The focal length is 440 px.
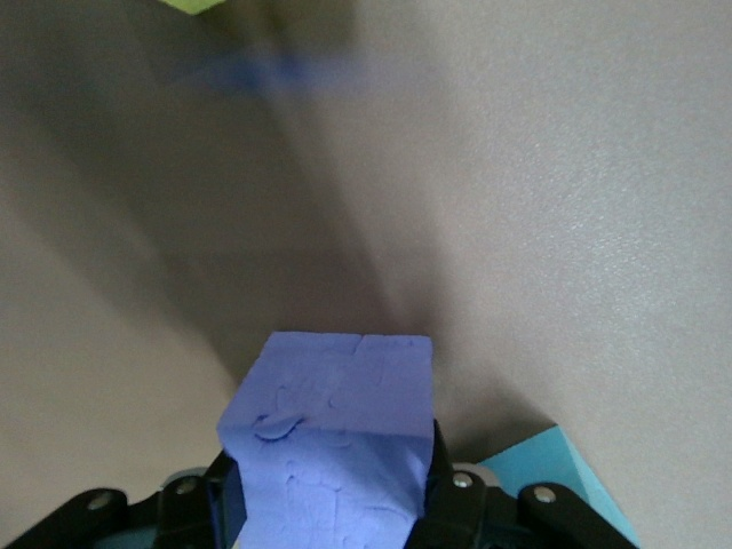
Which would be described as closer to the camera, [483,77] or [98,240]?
[483,77]

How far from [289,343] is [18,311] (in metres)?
0.121

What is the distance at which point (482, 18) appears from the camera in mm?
130

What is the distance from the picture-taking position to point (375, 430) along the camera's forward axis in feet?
0.370

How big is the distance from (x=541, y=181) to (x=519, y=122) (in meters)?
0.020

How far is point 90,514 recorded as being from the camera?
100 millimetres

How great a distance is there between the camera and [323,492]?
0.119m

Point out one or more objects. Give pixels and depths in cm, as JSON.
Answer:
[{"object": "purple block", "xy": [332, 402], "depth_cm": 12.5}]

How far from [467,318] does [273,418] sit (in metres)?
0.077

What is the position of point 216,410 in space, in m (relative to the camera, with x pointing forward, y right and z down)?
(0.187, -0.065, 0.057)

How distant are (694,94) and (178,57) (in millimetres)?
160

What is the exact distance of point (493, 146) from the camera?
14.1cm

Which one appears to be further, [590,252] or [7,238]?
[7,238]

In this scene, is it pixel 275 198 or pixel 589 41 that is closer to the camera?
pixel 589 41

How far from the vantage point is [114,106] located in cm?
15.2

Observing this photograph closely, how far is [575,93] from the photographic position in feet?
0.436

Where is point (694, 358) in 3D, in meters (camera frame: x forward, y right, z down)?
(0.154, 0.115, 0.029)

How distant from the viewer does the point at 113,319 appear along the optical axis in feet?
0.589
